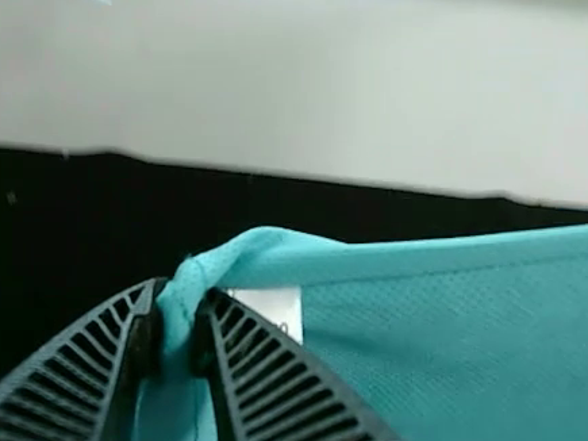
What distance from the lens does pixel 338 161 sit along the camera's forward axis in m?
0.611

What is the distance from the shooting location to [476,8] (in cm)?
60.6

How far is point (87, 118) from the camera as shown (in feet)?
1.831

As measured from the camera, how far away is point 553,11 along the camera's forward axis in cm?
61.9

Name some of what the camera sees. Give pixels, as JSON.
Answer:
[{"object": "small white tag", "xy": [266, 311]}]

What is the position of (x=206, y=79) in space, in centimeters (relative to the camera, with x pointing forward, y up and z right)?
(57.4, 13.5, -8.4)

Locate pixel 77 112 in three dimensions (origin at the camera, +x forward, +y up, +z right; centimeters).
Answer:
(55.6, 10.1, -20.3)

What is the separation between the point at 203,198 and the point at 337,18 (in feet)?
0.704

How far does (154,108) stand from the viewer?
22.48 inches

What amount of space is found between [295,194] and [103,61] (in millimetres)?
219

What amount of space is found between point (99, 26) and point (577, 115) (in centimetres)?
48.1

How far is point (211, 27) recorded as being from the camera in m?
0.565

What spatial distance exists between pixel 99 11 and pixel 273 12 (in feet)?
0.532

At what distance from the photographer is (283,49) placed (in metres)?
0.580

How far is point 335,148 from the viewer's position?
609 mm
